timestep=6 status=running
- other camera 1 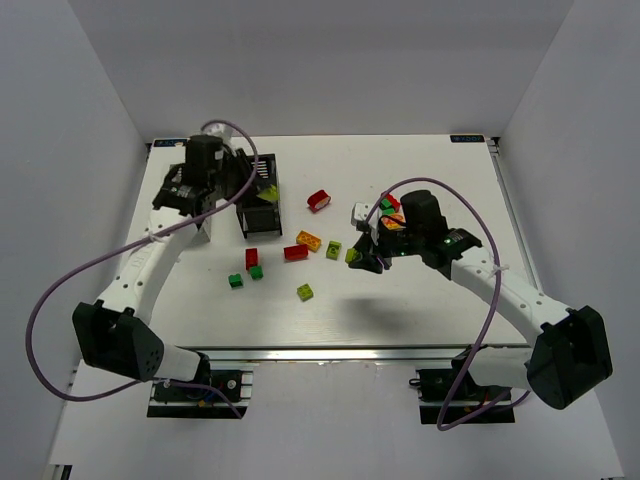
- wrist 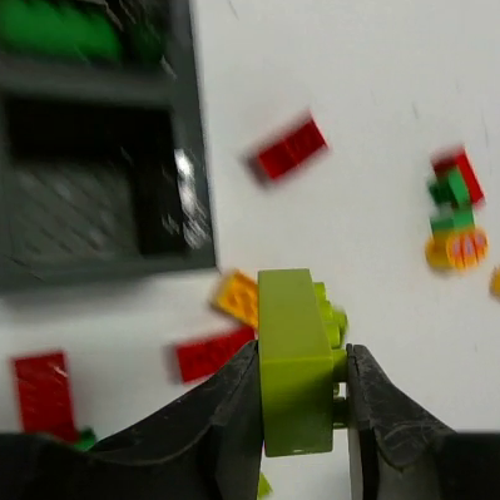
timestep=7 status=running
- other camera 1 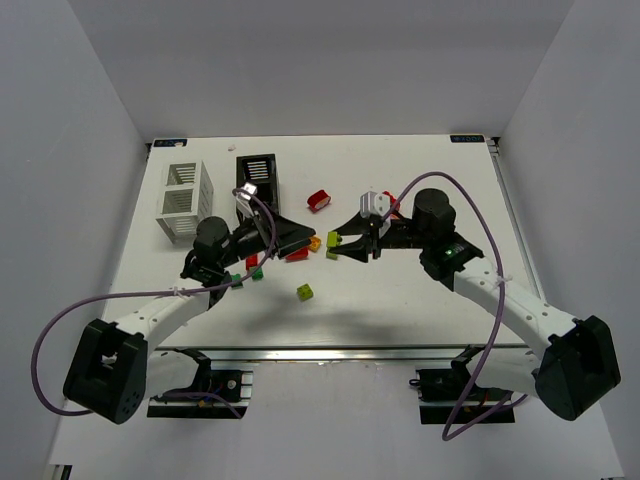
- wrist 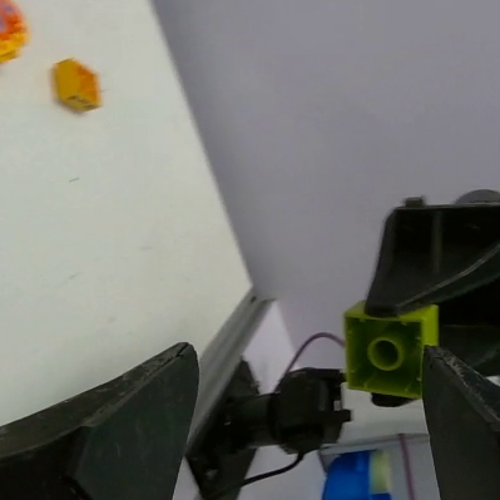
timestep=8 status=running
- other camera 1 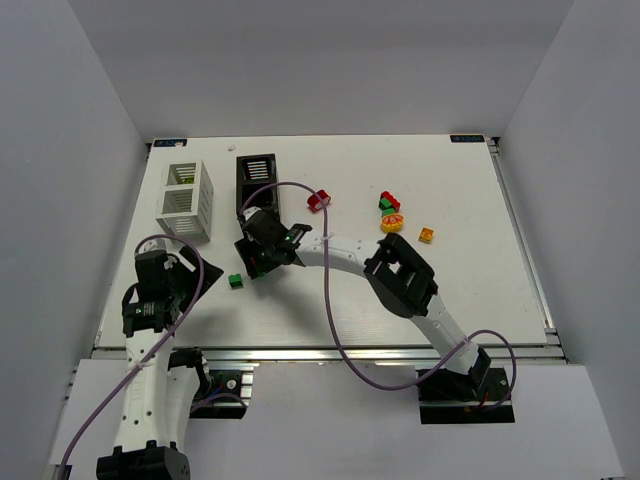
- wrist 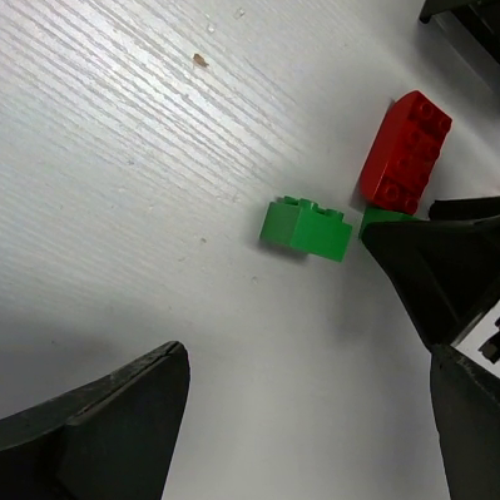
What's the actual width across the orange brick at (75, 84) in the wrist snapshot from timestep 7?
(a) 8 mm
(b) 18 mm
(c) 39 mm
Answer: (c) 39 mm
